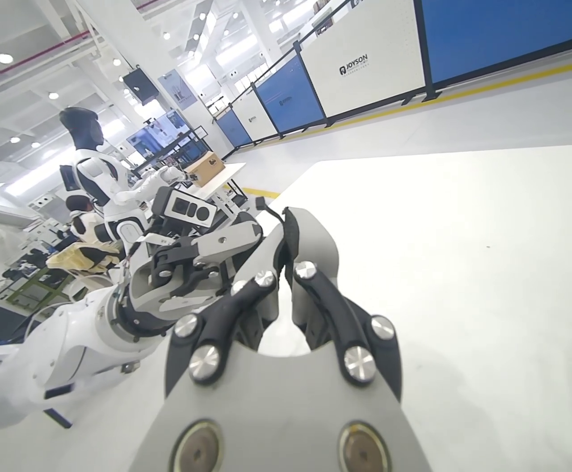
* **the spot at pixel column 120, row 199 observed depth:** 108.8 cm
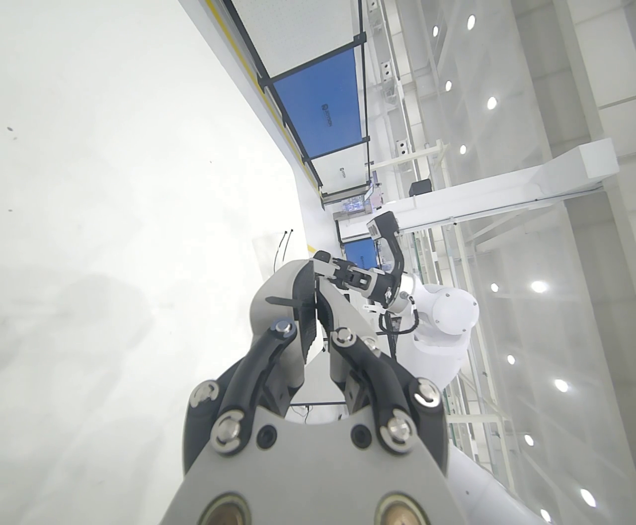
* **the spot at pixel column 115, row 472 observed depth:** 14.7 cm
